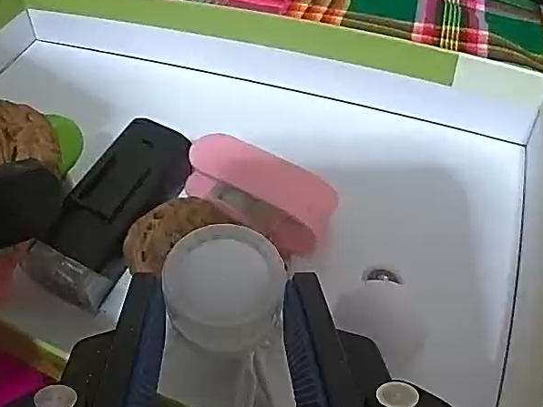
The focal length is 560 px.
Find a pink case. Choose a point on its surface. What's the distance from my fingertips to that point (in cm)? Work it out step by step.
Where the fingertips would meet: at (223, 304), depth: about 12.9 cm
Pink case: at (279, 198), depth: about 16.4 cm
Forward = object depth - fingertip depth = 16.4 - 12.9 = 3.5 cm
Right of the fingertips: about 1.7 cm
Down from the fingertips: about -2.2 cm
Straight-line distance = sqrt(forward^2 + right^2 + down^2) = sqrt(3.5^2 + 1.7^2 + (-2.2)^2) = 4.5 cm
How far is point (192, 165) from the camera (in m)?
0.173
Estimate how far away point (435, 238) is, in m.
0.173
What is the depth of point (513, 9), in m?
0.281
